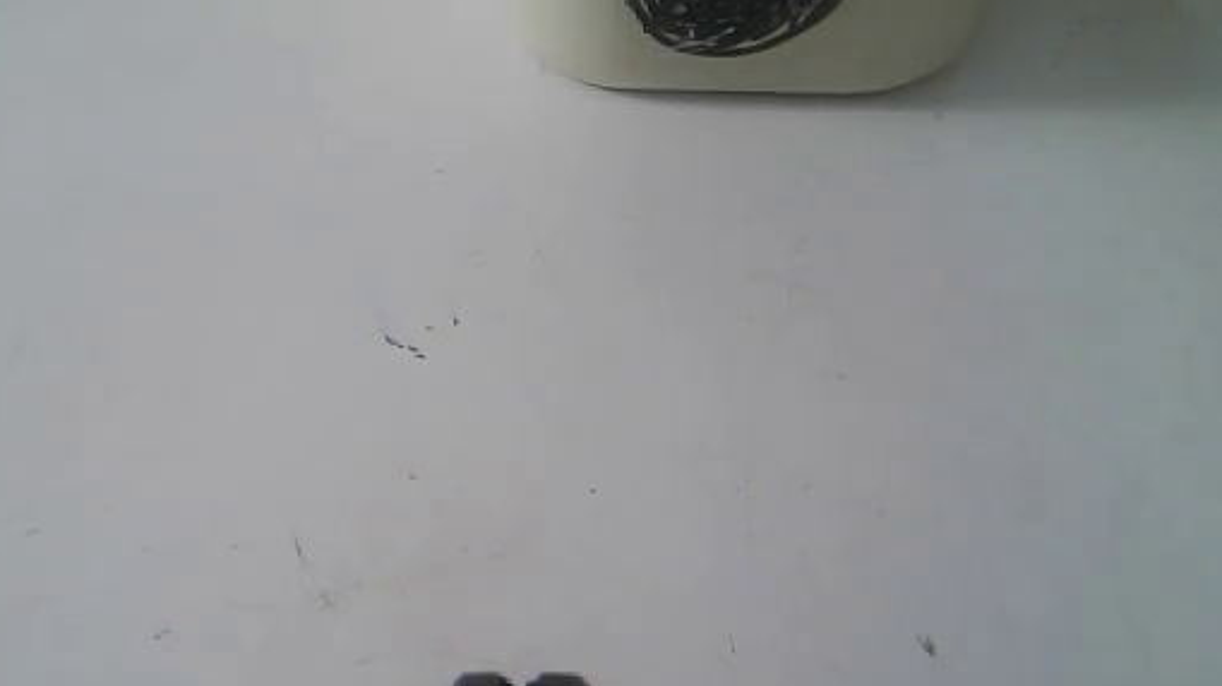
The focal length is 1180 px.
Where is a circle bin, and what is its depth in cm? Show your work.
Position in the image: (937, 20)
Opposite edges: (522, 9), (983, 9)
Size in the image = 983 - 522 = 461 px
Physical size ≈ 13.2 cm
Depth = focal length × physical size / size in the image = 1180 × 13.2 / 461 = 33.8 cm
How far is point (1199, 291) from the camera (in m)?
0.30
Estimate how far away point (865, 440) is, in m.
0.27
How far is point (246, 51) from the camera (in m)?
0.37
